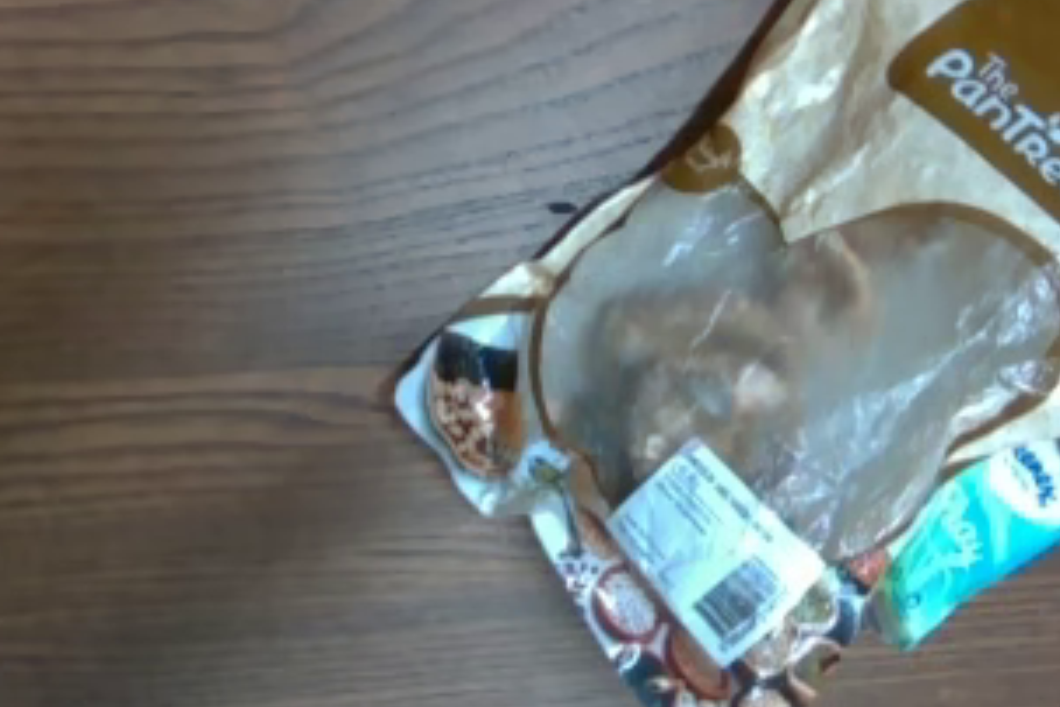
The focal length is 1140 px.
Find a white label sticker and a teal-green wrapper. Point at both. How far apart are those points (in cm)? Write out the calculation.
White label sticker: at (729, 568), depth ≈ 29.1 cm
Teal-green wrapper: at (1002, 516), depth ≈ 33.3 cm
Difference across the image ≈ 8.9 cm
Depth difference = 33.3 − 29.1 = 4.2 cm
Total distance = √(difference across the image² + depth difference²) = √(8.9² + 4.2²) = 9.8 cm
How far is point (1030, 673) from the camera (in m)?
0.369
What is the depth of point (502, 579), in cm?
34.2
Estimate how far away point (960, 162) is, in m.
0.296
